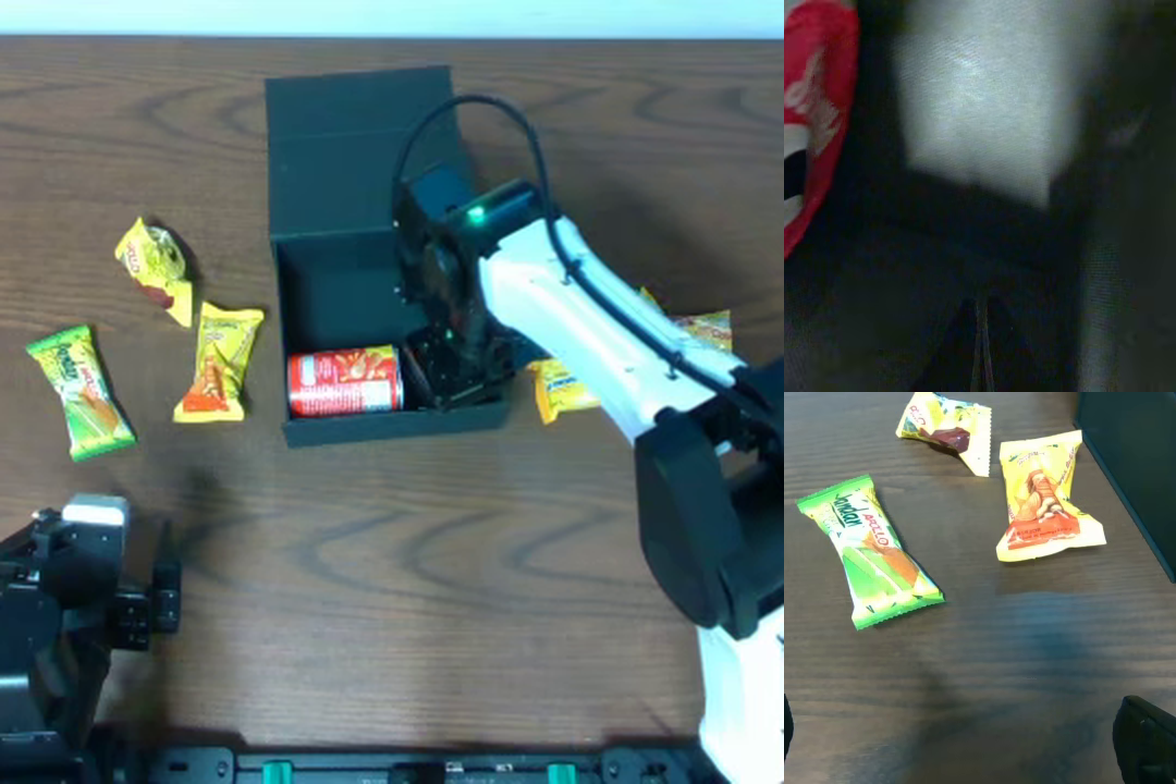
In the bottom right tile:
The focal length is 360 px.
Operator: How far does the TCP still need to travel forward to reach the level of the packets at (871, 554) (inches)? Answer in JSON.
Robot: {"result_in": 5.5}
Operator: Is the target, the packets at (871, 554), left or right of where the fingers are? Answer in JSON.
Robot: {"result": "left"}
